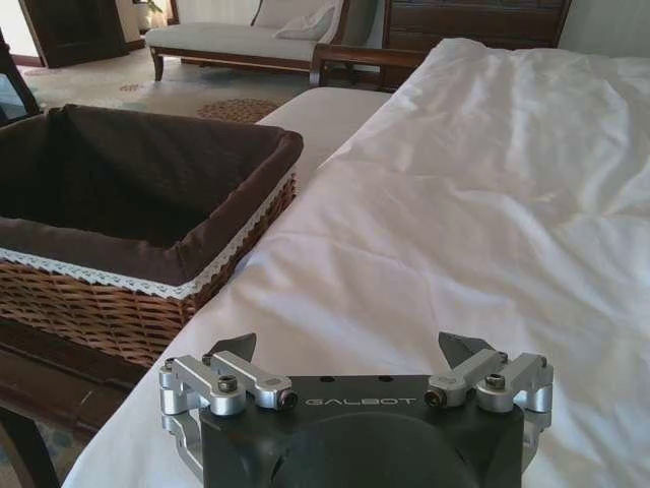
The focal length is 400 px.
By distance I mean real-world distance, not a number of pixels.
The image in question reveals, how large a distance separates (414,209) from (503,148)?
302 millimetres

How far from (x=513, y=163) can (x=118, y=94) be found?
10.072ft

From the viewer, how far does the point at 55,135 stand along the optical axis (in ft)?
2.019

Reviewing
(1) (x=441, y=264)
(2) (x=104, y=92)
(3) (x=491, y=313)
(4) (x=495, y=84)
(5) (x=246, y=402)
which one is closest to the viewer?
(5) (x=246, y=402)

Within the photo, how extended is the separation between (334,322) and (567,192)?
420 mm

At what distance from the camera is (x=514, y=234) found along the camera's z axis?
42.8cm

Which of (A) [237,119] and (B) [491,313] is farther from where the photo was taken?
(A) [237,119]

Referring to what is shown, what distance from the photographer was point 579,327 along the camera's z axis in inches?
12.93

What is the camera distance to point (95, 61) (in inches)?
144.70

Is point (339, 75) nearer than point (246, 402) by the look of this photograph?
No

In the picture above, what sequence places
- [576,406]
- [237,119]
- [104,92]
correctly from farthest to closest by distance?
[104,92] → [237,119] → [576,406]

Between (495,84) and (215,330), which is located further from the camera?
(495,84)

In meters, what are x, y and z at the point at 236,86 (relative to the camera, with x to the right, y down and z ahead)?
(-0.704, -1.261, 3.100)

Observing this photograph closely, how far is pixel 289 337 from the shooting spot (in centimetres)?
28.7

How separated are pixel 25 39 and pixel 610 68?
408.2 cm

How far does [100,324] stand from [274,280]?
0.231m

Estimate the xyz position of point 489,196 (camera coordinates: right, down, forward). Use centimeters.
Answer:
(19.9, -6.4, 48.9)

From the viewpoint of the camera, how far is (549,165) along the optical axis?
595mm

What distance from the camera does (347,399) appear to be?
0.127 metres

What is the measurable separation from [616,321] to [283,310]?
28.2 cm

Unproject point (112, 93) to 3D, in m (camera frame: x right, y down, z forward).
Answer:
(-1.568, -1.141, 2.901)

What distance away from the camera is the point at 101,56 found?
3711mm

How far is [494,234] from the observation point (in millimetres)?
423
